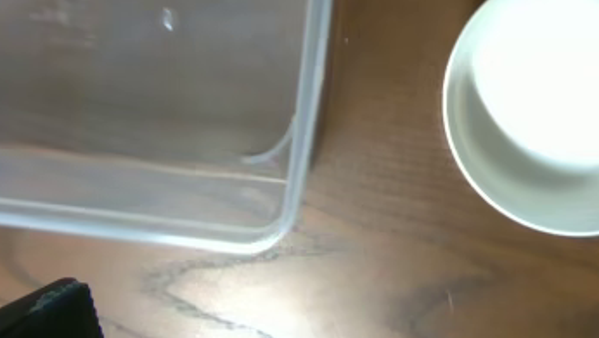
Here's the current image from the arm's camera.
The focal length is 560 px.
Measure how far point (161,16) and point (591,255) are from each other. Measure in cm. Reply in plain English.
Answer:
26.4 cm
Compute the depth of point (64,7) in camera coordinates. Measure in cm. Reply in plain English.
Answer:
32.2 cm or so.
Depth check: which is nearer the camera, point (452,44) or point (23,259)? Reply in plain English.
Answer:
I'd say point (452,44).
Estimate the camera's range to point (161,16). Measure in cm. Reply in plain English.
Answer:
It's roughly 31.2 cm from the lens.
Point (399,125) — depth in cm? Reply in plain English.
Answer:
29.5 cm from the camera.
how far between point (399,125) and point (452,44)
Measure in cm. Reply in plain English.
Answer:
Just about 5.1 cm.
Checking: how far is point (345,314) from my camera right now in cm? Reply in plain English.
Answer:
It's about 31.4 cm away.
